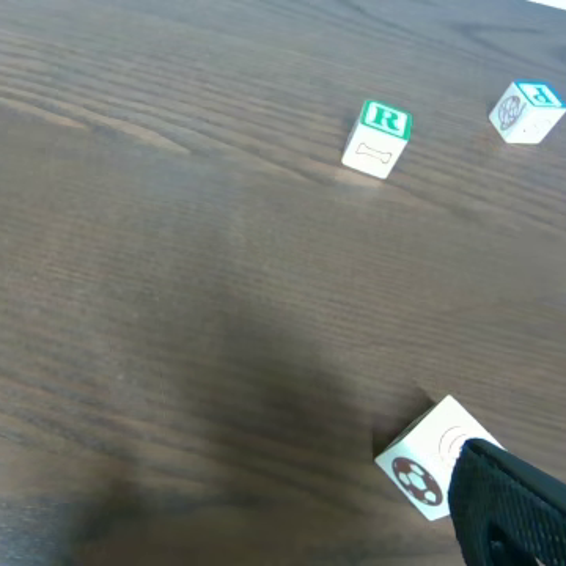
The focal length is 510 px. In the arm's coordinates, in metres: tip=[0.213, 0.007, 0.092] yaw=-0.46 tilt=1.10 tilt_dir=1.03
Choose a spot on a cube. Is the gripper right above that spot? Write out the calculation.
Cube: at (382, 128)
Going straight down, the gripper lands at: (161, 552)
Error right in the image ≈ 0.108 m
Error up in the image ≈ 0.215 m
Image right, in the arm's axes = (cos(yaw), sin(yaw)) = (cos(-0.46), sin(-0.46)) = (0.896, -0.444)
Image up, in the arm's axes = (-sin(yaw), cos(yaw)) = (0.444, 0.896)
Move = error right × image right + error up × image up = 0.108 × (0.896, -0.444) + 0.215 × (0.444, 0.896) = (0.192, 0.145) m
New position = tip + move = (0.213, 0.007) + (0.192, 0.145) = (0.405, 0.152) m
Distance to move = √(0.192² + 0.145²) = 0.241 m
Lined up (within 0.02 m)? 0.241 ≥ 0.02, so no
